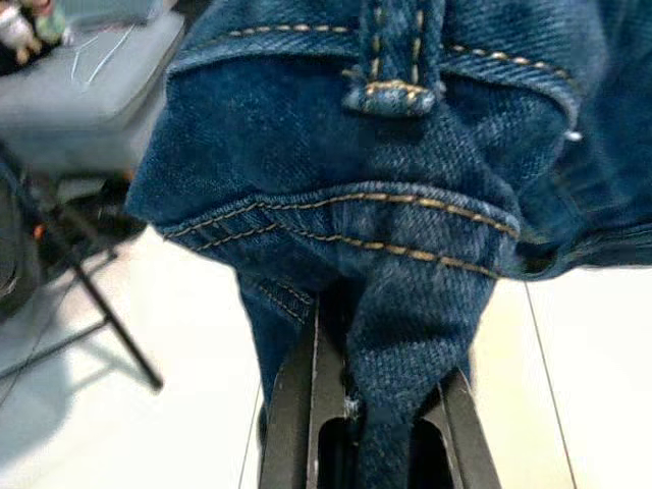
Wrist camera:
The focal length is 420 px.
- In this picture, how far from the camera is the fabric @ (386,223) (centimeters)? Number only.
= 7
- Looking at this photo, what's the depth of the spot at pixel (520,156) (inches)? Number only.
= 3
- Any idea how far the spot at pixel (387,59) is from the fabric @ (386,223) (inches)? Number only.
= 1
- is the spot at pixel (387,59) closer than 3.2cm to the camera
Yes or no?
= No.
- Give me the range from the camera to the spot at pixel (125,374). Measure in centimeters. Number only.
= 92
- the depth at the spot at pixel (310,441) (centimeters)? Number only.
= 6
